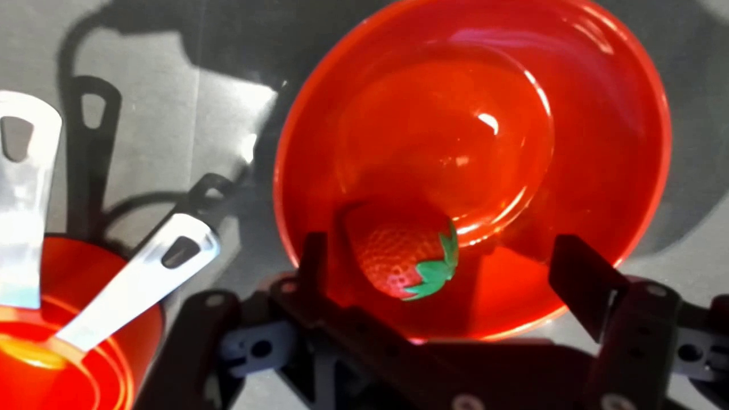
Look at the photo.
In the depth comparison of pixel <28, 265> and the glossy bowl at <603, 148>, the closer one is pixel <28, 265>.
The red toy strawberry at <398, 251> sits 168 mm from the camera.
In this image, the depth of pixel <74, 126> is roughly 177 mm.
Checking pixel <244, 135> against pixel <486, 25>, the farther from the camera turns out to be pixel <244, 135>.
